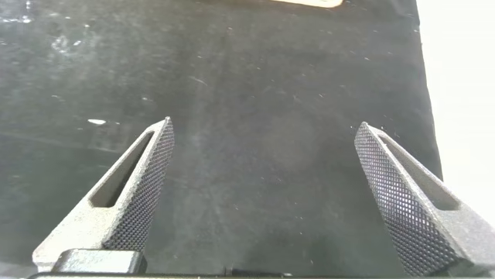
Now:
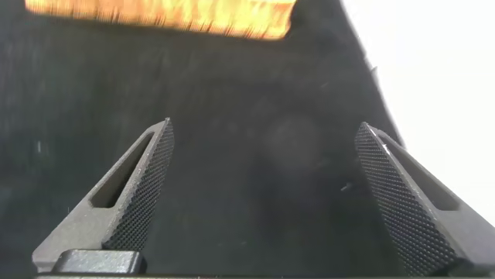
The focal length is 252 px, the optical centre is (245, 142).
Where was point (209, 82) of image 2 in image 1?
[266, 53]
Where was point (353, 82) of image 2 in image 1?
[397, 57]
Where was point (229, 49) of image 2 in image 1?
[285, 21]
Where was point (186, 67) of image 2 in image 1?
[247, 38]
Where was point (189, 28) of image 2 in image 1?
out of view
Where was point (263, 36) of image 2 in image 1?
[318, 6]
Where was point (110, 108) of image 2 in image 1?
[190, 72]
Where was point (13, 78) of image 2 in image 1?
[124, 45]
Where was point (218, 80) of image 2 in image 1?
[273, 52]
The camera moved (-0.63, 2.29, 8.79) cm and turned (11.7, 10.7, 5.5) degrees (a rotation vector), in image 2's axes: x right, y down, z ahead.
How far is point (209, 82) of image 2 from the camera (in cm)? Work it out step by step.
In image 1: (266, 53)
Lens distortion: small
Without the rotation = (266, 53) rotated by (-11.7, -10.7, -5.5) degrees = (213, 108)
Disparity in y = 108 - 82 = 26 px
Pixels from centre = 108 - 142 = -34 px
Depth = (focal length · move down - pixels from centre · move ahead) / disparity = (252 · 2.29 - (-34) · 8.79) / 26 = (577.08 - (-298.86)) / 26 = 875.94 / 26 = 33.7 cm
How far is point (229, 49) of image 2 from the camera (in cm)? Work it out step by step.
In image 1: (285, 21)
Lens distortion: small
Without the rotation = (285, 21) rotated by (-11.7, -10.7, -5.5) degrees = (228, 79)
Disparity in y = 79 - 49 = 30 px
Pixels from centre = 79 - 142 = -63 px
Depth = (focal length · move down - pixels from centre · move ahead) / disparity = (252 · 2.29 - (-63) · 8.79) / 30 = (577.08 - (-553.77)) / 30 = 1130.85 / 30 = 37.7 cm
